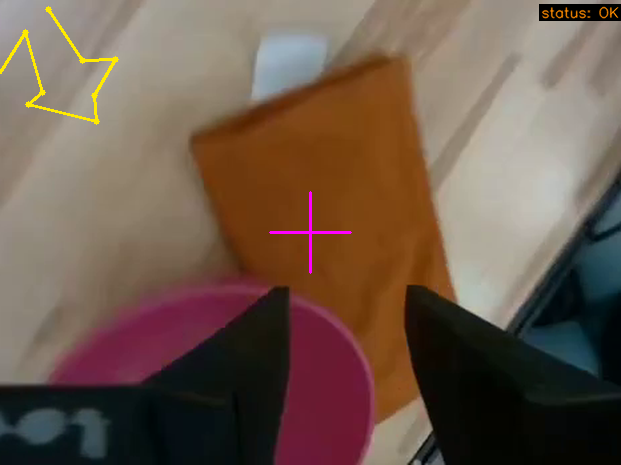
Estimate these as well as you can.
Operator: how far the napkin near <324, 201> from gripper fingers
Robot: Approximately 130 millimeters.
